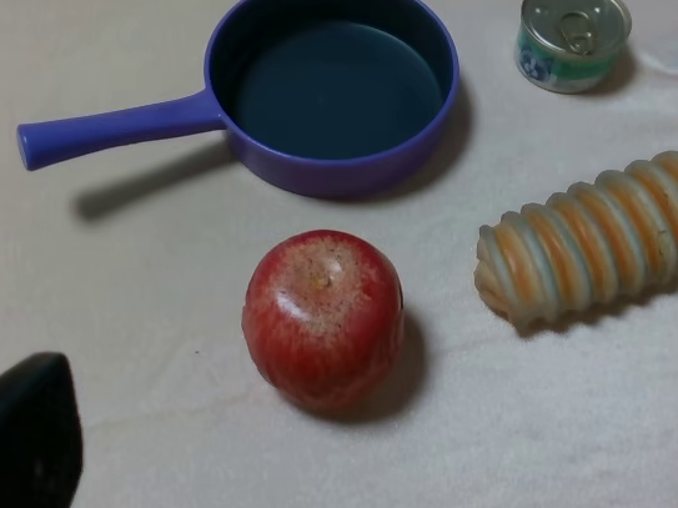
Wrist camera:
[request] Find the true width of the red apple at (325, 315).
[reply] About 7.5 cm
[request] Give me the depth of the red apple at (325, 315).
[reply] About 31.5 cm
